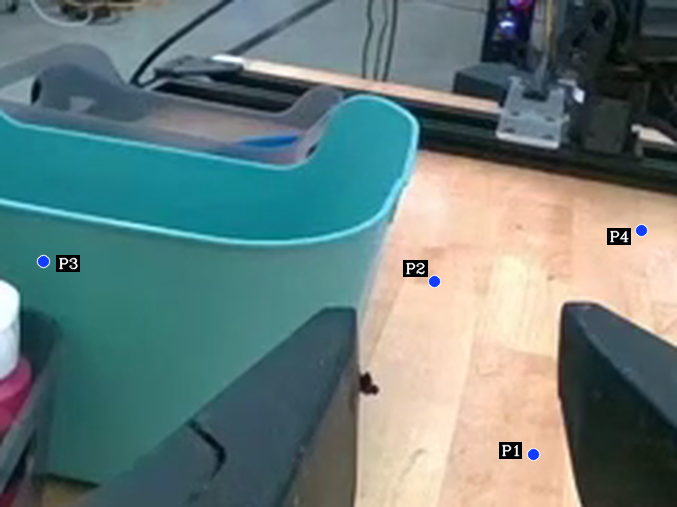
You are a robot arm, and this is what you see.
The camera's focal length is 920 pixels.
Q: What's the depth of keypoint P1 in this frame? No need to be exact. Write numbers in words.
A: three hundred ninety-seven millimetres
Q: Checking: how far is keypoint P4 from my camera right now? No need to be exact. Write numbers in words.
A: six hundred thirty millimetres
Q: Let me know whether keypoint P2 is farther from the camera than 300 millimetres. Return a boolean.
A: true
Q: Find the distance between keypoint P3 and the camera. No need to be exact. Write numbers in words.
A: two hundred ninety millimetres
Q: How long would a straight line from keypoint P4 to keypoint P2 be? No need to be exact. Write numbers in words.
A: one hundred eighty-seven millimetres
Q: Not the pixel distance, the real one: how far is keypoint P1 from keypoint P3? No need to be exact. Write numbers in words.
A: two hundred twenty-one millimetres
